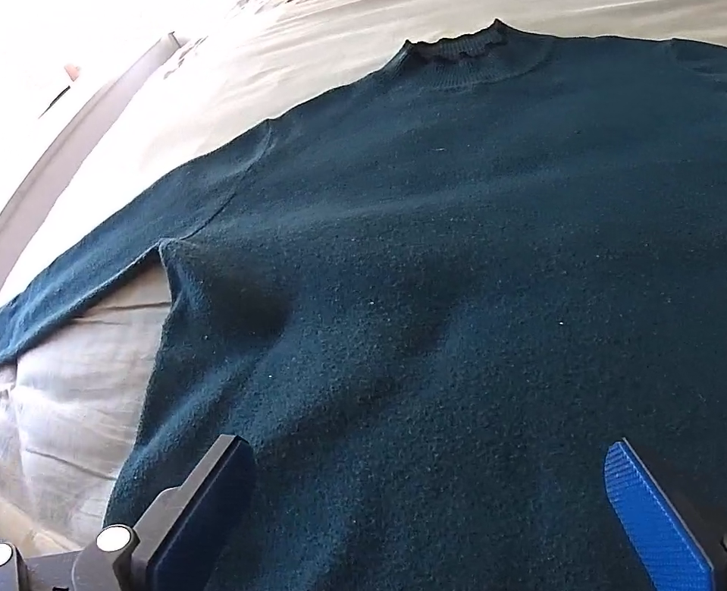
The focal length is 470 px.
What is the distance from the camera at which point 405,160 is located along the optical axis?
370 millimetres

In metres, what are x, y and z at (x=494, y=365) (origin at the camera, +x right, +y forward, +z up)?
(0.067, 0.237, -0.036)

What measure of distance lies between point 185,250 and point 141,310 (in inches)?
2.74

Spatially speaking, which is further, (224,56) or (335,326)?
(224,56)

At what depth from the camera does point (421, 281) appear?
285mm

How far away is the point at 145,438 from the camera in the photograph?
298 millimetres

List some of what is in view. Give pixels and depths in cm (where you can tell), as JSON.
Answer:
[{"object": "sleeve cuff", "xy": [11, 331]}, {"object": "dark teal sweater", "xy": [518, 293], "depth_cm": 25.6}]

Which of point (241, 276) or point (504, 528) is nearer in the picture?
point (504, 528)

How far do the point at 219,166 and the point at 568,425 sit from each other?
0.425m

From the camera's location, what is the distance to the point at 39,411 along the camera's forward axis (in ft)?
1.258

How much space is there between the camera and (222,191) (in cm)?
44.4

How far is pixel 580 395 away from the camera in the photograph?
20.8 cm

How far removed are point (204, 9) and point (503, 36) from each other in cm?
191.3

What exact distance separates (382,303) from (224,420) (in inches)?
4.85

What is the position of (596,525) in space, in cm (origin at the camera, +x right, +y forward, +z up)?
(9.9, 17.0, -10.0)

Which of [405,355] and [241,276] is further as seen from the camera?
[241,276]

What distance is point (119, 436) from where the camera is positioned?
0.313 m

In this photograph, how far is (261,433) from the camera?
261 millimetres
